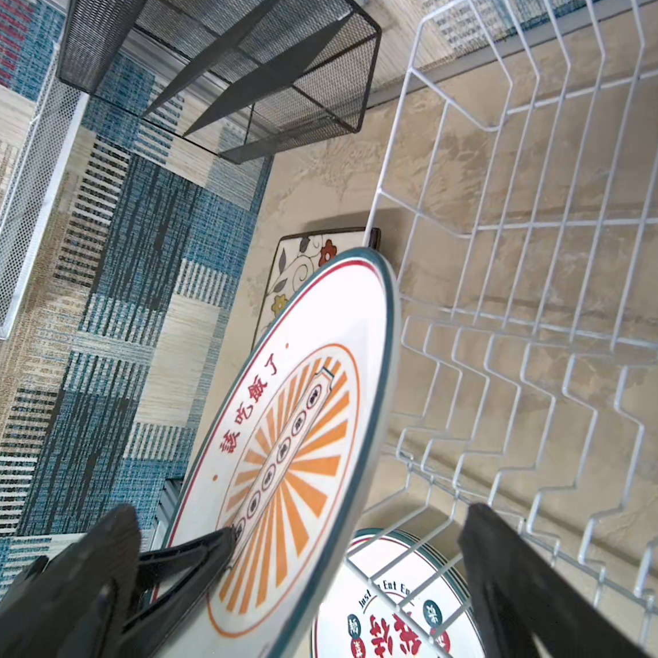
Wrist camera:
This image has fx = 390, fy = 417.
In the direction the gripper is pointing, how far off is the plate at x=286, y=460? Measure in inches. 2.6 inches
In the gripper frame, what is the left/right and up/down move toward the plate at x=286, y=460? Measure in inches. left: 0.2 inches; down: 1.9 inches
